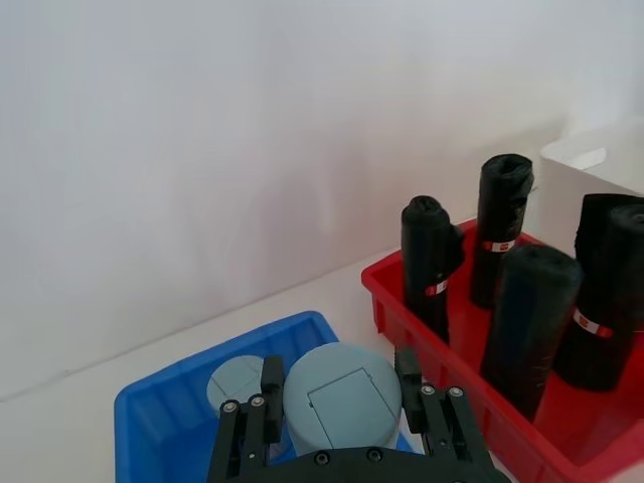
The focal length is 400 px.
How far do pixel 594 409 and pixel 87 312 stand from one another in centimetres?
47.0

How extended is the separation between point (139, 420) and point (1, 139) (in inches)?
9.41

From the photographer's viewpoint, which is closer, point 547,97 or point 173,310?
point 173,310

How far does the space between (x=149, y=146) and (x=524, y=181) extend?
0.323 metres

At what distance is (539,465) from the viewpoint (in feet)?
0.837

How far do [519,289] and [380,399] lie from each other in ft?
0.402

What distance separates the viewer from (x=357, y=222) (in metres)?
0.499

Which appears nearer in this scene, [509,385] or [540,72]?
[509,385]

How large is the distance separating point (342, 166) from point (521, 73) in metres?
0.270

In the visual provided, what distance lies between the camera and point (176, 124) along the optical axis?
0.349 m

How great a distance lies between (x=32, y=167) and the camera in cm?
31.4

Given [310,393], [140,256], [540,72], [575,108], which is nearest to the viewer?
[310,393]

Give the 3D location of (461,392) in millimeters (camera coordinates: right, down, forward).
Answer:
(56, 64, 160)

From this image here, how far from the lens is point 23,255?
0.341 m

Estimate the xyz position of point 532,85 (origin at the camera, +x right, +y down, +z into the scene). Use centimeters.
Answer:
(27.6, -19.9, 51.9)

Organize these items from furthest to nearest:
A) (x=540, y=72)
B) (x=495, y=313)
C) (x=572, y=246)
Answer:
(x=540, y=72), (x=572, y=246), (x=495, y=313)

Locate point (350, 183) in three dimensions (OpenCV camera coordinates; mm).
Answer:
(31, -61, 465)

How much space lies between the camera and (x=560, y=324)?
242 millimetres

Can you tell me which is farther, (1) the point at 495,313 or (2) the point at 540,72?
(2) the point at 540,72

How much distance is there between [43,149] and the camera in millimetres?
312

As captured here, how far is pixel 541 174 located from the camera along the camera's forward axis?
465mm

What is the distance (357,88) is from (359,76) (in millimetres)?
11

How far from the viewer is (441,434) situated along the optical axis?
14.8 centimetres
